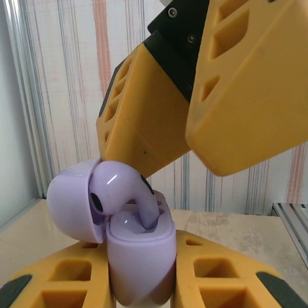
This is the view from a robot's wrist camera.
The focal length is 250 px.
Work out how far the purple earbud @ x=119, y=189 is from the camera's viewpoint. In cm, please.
Maybe 6.8 cm.
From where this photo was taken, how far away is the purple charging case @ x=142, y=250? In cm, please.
The camera is 6.4 cm from the purple charging case @ x=142, y=250.
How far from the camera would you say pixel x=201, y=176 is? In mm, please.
It's roughly 747 mm from the lens.
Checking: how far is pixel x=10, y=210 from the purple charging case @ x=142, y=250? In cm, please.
About 87.3 cm.
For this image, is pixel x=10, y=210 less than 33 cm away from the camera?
nope
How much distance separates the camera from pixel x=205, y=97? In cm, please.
It's 6.3 cm away.
